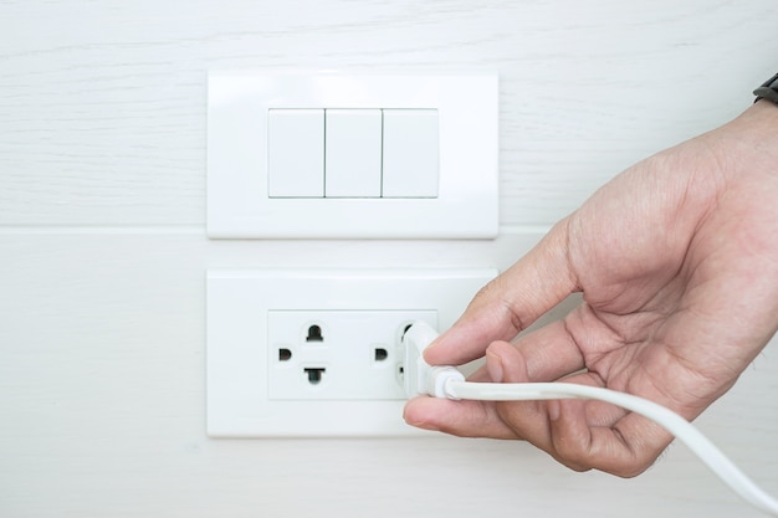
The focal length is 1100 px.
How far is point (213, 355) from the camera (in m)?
0.459
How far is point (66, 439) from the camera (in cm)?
46.8
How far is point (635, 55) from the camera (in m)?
0.459
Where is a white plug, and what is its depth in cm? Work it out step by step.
Position in the image: (420, 368)
Endpoints: (411, 326), (436, 396)
Size in the image = √((436 - 411)² + (396 - 326)²) = 74 px
Actual size ≈ 2.9 cm
Depth = focal length · actual size / size in the image = 1100 · 2.9 / 74 = 43.1 cm
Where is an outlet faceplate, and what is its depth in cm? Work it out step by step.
Position in the image: (333, 352)
Endpoints: (206, 384), (495, 275)
Size in the image = √((495 - 206)² + (384 - 275)²) = 309 px
Actual size ≈ 12.8 cm
Depth = focal length · actual size / size in the image = 1100 · 12.8 / 309 = 45.6 cm
